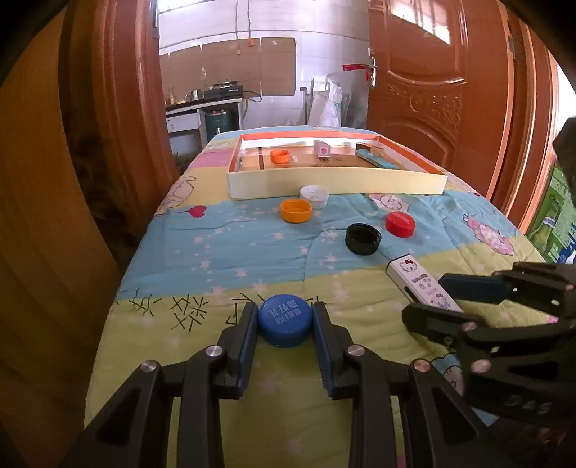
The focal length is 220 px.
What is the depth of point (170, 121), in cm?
133.3
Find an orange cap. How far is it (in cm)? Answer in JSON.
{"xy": [295, 210], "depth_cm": 20.6}
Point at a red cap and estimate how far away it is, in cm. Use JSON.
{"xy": [400, 225], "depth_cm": 18.4}
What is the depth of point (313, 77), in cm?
169.2
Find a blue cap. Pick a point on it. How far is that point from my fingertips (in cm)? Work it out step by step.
Where the fingertips would meet: at (285, 309), depth ≈ 13.1 cm
Blue cap: at (284, 315), depth ≈ 11.2 cm
Ahead = object depth - fingertip depth = 11.2 - 13.1 = -1.9 cm
Right of the fingertips ≈ 0.0 cm
Down from the fingertips ≈ -0.1 cm
Straight-line distance = √(ahead² + right² + down²) = √((-1.9)² + 0.0² + (-0.1)²) = 1.9 cm
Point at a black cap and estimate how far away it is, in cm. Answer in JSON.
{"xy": [363, 238], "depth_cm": 17.8}
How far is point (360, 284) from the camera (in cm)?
14.7
